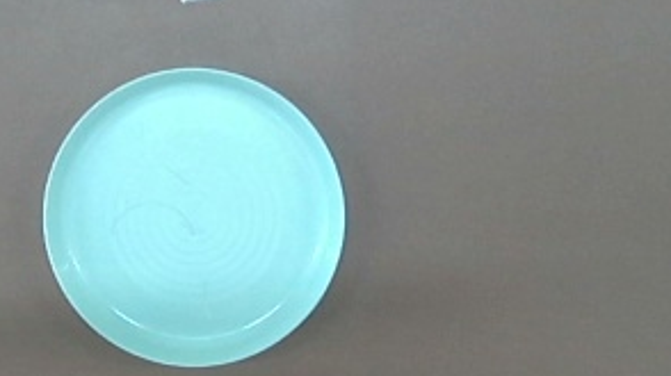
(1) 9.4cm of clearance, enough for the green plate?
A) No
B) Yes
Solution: A
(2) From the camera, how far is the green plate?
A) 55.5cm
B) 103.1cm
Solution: A
